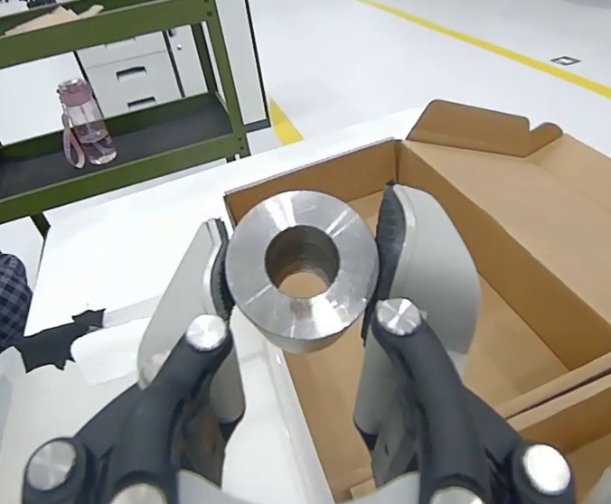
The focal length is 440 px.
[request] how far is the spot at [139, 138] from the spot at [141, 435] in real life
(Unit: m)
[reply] 1.263m or so.
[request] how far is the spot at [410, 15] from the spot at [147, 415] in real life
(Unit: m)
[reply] 3.722m or so.
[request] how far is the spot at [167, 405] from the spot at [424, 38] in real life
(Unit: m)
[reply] 3.132m or so.
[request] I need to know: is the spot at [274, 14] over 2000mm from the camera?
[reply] yes
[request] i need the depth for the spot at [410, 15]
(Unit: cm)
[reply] 318.6cm from the camera.
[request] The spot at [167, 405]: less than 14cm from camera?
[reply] yes
